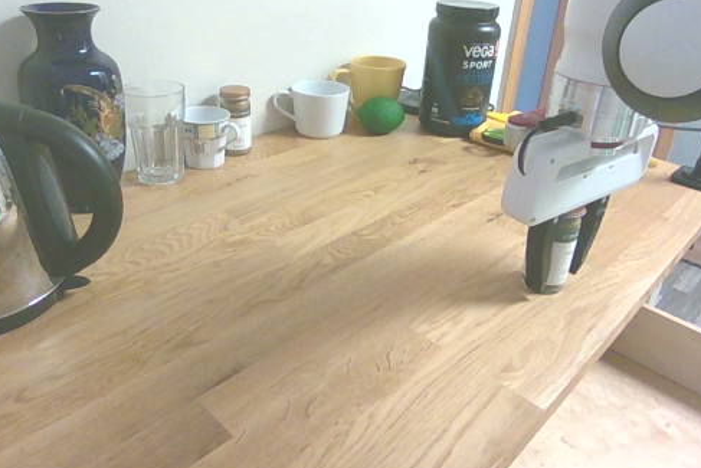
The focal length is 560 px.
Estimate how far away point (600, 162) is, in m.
0.539
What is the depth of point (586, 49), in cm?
48.5
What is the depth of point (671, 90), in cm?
36.4
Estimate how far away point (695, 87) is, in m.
0.355
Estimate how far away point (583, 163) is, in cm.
52.4
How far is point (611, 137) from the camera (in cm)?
51.2
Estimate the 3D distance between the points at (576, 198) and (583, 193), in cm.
1.1
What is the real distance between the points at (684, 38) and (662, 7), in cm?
2.4
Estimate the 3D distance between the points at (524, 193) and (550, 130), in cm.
6.0
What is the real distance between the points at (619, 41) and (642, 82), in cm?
3.2
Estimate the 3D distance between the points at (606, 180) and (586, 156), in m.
0.054
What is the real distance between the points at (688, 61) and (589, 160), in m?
0.187
